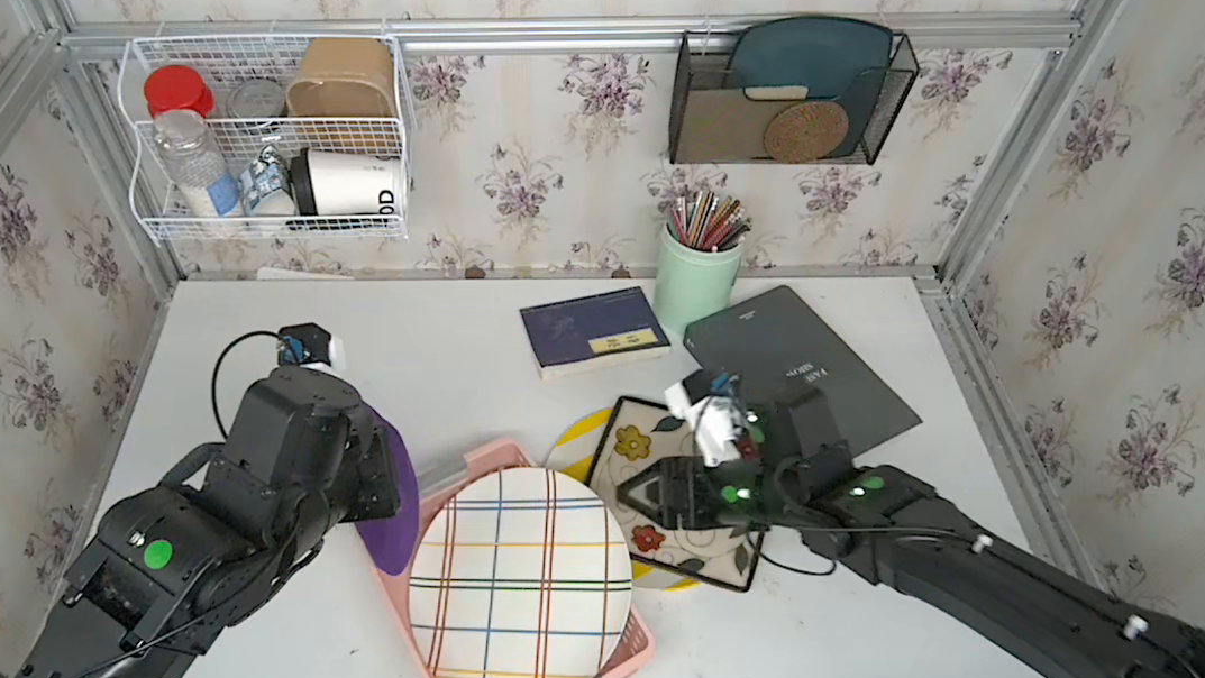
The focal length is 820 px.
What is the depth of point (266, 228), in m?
0.996
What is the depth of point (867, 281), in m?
1.241
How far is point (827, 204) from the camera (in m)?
1.196
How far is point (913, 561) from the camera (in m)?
0.562
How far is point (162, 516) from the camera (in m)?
0.442
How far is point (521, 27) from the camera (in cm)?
98.5
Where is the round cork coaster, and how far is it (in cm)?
(801, 131), 99.6 cm
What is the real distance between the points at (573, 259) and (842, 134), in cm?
43.2
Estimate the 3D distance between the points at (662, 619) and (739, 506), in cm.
25.5
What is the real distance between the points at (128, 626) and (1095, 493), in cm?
104.4
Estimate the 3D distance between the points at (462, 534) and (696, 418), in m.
0.310
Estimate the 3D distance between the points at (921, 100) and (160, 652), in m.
1.067
